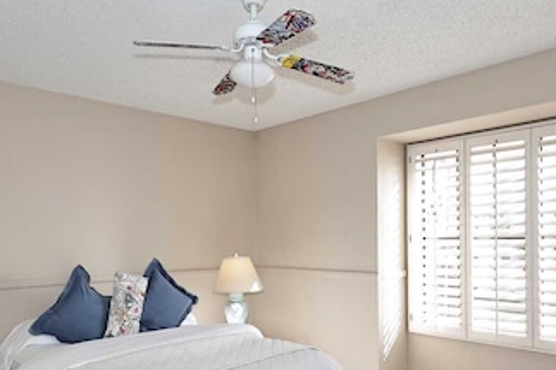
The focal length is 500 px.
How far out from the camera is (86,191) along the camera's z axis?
4.14 meters

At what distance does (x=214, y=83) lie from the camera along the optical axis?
3.96 m

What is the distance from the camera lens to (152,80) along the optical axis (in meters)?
3.83

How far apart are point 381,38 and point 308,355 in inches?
78.3

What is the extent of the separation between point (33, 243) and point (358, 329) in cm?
281

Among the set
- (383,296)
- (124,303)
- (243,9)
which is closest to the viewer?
(243,9)

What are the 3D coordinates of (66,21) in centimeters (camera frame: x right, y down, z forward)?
(-117, -89, 283)

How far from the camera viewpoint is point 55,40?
121 inches

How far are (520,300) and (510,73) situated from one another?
65.8 inches

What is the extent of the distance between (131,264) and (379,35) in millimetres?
2754

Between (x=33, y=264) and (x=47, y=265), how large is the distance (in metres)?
0.11

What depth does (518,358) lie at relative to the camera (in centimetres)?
388

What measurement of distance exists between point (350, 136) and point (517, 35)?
1.69 metres

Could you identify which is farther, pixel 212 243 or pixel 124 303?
pixel 212 243

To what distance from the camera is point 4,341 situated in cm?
346

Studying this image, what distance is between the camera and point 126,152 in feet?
14.6

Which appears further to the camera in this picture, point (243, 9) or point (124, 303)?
point (124, 303)

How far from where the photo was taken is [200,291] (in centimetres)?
488

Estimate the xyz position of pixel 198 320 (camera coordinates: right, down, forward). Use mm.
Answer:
(-775, 1327, 4749)

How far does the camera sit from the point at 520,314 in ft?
12.6

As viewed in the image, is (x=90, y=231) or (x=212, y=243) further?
(x=212, y=243)

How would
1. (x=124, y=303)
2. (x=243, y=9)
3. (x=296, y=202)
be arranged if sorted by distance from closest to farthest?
(x=243, y=9), (x=124, y=303), (x=296, y=202)

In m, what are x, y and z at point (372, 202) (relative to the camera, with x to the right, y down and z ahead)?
(0.81, 0.17, 4.42)
